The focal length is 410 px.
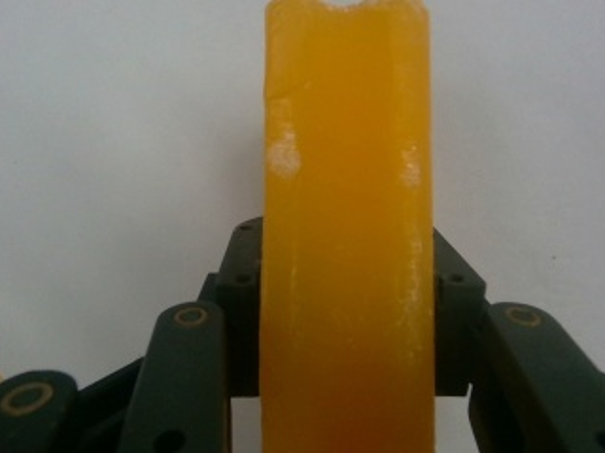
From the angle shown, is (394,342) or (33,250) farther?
(33,250)

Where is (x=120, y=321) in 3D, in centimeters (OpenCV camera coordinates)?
(-6.0, 3.1, 13.3)

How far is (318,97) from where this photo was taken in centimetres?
7.3

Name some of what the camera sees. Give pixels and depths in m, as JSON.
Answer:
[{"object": "bar", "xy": [346, 234], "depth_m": 0.073}]

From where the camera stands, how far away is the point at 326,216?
0.07 meters

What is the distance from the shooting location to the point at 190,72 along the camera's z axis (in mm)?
137

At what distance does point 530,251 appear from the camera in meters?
0.13

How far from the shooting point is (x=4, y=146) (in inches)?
5.32

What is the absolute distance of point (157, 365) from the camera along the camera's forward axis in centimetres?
6.0

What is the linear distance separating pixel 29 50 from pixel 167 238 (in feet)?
0.26

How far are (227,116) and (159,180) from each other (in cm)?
3.1

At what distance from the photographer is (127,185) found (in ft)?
0.44

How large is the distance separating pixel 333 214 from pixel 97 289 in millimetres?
98

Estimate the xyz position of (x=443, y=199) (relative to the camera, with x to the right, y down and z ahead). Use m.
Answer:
(0.046, -0.009, 0.135)

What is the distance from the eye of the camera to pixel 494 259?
13.4cm

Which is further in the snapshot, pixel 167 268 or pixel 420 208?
pixel 167 268

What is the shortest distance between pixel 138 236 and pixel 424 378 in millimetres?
100
